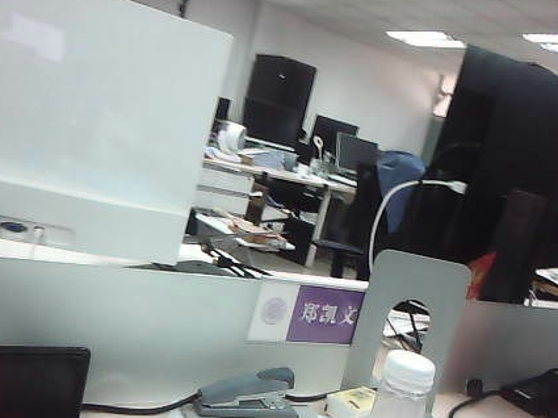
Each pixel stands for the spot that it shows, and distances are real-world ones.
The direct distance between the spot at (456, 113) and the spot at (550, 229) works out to 1.0 feet.
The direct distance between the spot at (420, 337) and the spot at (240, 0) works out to 18.4 feet.
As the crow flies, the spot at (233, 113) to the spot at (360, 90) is 4.6 feet.
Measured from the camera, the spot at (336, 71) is 20.9 feet away.
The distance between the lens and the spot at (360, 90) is 21.1 feet.
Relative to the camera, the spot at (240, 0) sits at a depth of 20.2 feet.
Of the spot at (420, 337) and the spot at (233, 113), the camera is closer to the spot at (420, 337).
